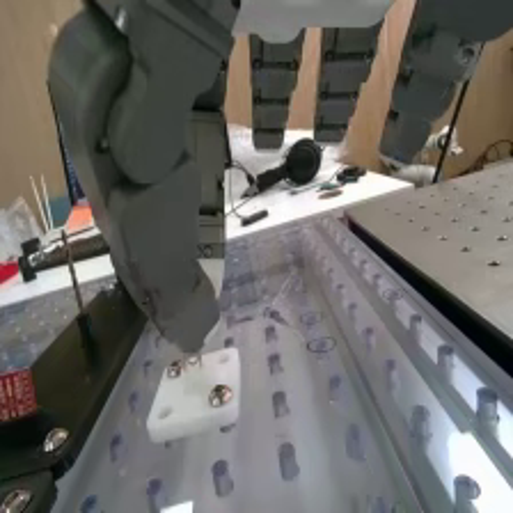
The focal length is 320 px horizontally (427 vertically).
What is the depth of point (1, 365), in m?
0.234
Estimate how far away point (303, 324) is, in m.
0.183
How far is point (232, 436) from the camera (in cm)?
12.7
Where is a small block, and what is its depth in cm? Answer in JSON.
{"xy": [184, 401], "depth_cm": 14.0}
